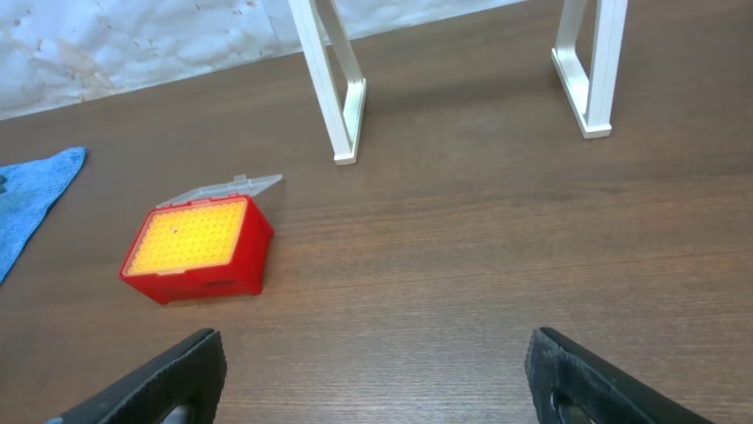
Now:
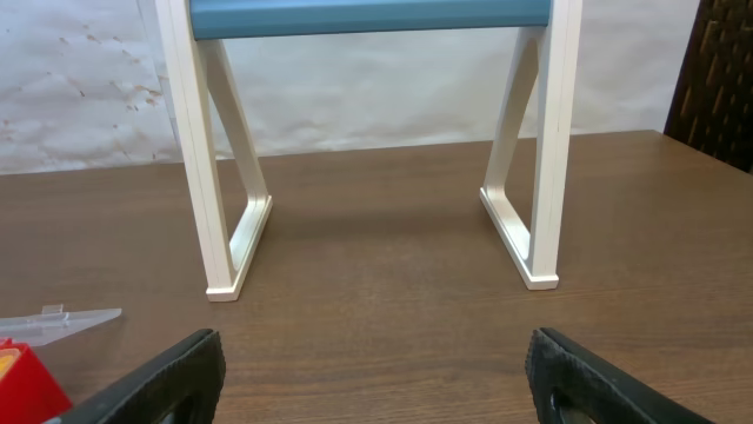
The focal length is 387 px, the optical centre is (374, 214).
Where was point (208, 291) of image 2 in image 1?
[335, 157]
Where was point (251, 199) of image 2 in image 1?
[350, 82]
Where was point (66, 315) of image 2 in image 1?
[249, 180]
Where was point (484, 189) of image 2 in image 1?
[555, 49]
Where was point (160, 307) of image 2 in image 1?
[305, 172]
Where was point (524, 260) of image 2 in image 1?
[582, 114]
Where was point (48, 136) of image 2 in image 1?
[181, 47]
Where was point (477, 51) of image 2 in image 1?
out of view
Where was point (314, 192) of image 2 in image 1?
[400, 70]
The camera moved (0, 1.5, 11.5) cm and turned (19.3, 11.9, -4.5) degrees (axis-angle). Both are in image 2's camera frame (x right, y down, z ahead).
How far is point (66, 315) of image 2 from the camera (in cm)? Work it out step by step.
Match in image 1: (249, 180)
Lens distortion: small
Corrected for the turn = (249, 180) rotated by (-19.3, -11.9, 4.5) degrees = (145, 301)
Shift in x = 145 - 66 = 79 px
Pixels from centre = 145 - 374 = -229 px
Depth = (focal length · move right - pixels from centre · move ahead) / shift = (387 · 0 - (-229) · 11.5) / 79 = (0 - (-2633.5)) / 79 = 2633.5 / 79 = 33.3 cm
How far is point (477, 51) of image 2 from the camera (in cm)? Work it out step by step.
Match in image 1: out of view, so can't triangulate
Depth ≈ 57.1 cm
